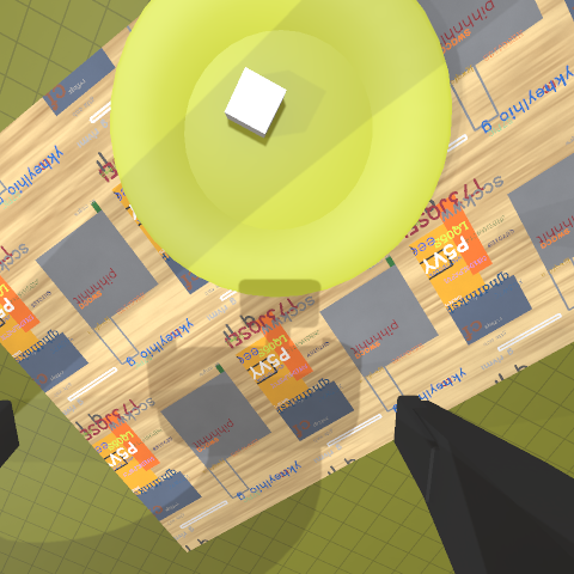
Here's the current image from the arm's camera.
Query: Where do I need to move, side to side and up and down, to be pointing at the cube @ (255, 102)? [centimetres] Answer in JSON. Positive means right and up.
Result: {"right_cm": 1.5, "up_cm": 11.2}
Query: How far sideways must you move the gripper to be aligned with the spot at (489, 407)? [centimetres] Answer in JSON. Positive means right.
Result: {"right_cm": 23.3}
Query: How far must the end effector move forward until its tips are level with the cube @ (255, 102)? [centimetres] Answer in JSON.
Result: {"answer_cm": 21.0}
Query: how far do I still have to push forward to be even with the spot at (322, 487)
[centimetres] Answer in JSON.
Result: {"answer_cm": 24.4}
Query: How far ahead of the fingertips is the plate @ (315, 153), measured along the gripper's pointing direction? [centimetres] Answer in JSON.
Result: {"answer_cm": 24.1}
